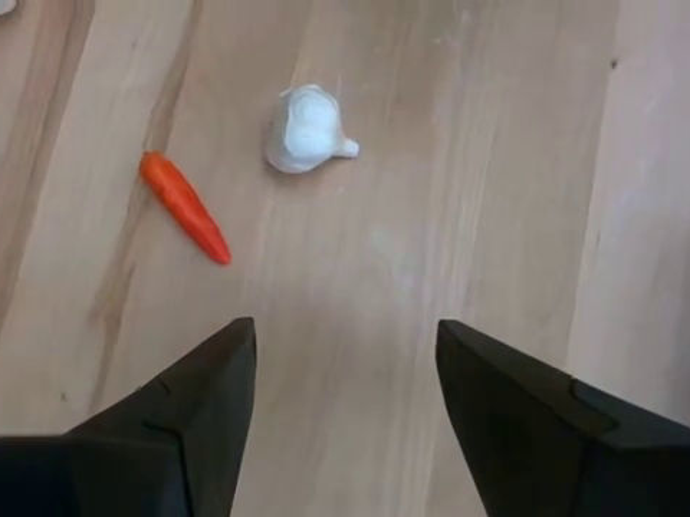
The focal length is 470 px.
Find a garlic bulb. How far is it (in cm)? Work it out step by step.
Pixel: (306, 141)
Edge pixels: (293, 90), (316, 166)
Size in pixels = √((316 - 293)² + (166 - 90)²) = 79 px
Actual size ≈ 3.0 cm
Distance from the camera = focal length · actual size / size in pixels = 470 · 3.0 / 79 = 17.8 cm
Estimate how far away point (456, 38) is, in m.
0.212
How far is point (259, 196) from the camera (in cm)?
20.1
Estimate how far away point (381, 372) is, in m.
0.194
